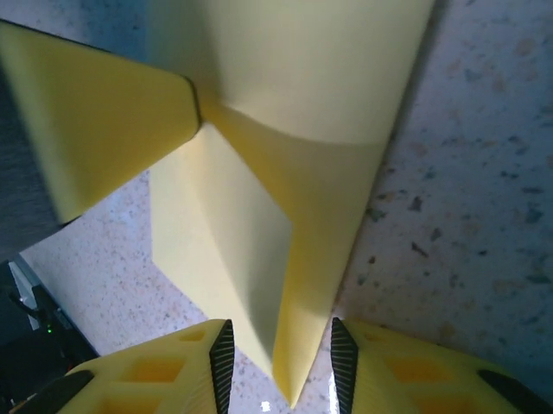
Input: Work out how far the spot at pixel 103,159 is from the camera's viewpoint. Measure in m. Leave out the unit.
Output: 0.069
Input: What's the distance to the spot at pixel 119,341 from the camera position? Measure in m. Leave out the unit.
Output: 0.260
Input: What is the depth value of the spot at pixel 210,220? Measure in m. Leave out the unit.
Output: 0.124
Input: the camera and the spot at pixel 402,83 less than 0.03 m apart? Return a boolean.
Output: false
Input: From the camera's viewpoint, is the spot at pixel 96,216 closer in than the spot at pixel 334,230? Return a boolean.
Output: false
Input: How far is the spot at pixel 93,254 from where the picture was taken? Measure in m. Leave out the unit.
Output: 0.235
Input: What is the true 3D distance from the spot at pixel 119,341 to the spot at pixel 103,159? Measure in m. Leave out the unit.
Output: 0.238
